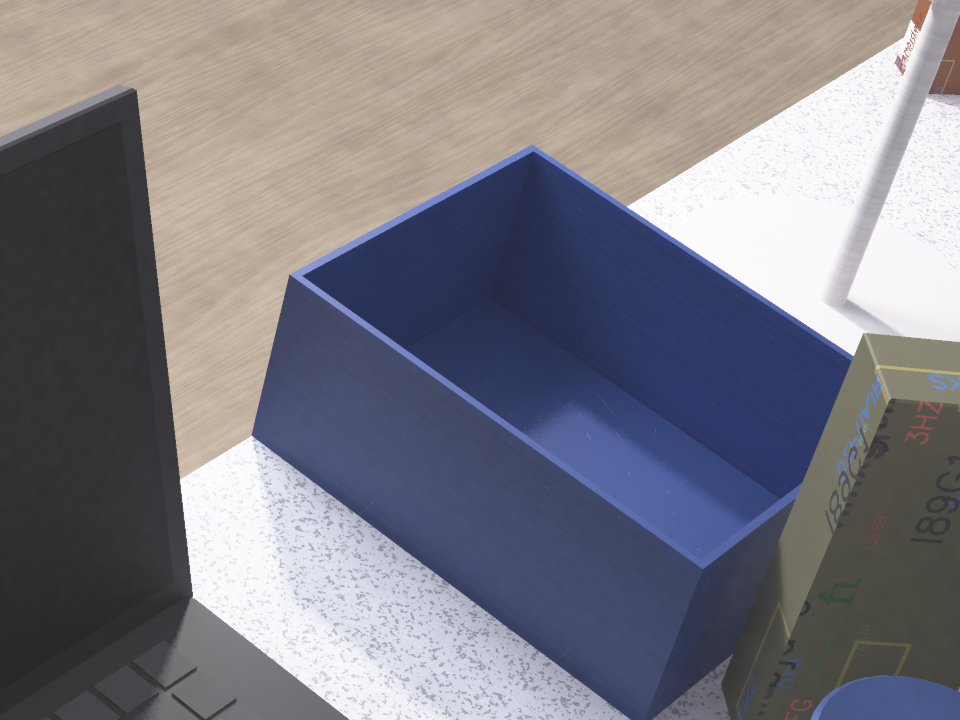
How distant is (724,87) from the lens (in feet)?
9.023

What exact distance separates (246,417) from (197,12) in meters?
0.582

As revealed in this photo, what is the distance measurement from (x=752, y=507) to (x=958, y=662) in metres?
0.146

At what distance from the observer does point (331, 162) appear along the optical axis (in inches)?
98.29

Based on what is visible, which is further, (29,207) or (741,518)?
(741,518)

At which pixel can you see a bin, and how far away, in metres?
[584,383], 1.155 metres

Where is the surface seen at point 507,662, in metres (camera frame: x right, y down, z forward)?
(0.010, 0.111, 1.022)

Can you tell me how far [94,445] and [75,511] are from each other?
2.3 cm

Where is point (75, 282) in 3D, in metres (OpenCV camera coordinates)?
(-0.132, -0.025, 0.908)

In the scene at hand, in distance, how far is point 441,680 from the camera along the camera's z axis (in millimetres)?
1007

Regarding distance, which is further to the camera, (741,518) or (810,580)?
(741,518)

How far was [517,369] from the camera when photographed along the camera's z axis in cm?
115.2

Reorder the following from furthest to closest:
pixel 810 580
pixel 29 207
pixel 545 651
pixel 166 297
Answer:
pixel 166 297 → pixel 545 651 → pixel 810 580 → pixel 29 207

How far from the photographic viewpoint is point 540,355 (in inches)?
45.79

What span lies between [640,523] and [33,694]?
0.217 metres

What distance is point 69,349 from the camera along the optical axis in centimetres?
91.3

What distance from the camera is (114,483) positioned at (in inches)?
37.28

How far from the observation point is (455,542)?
40.79 inches
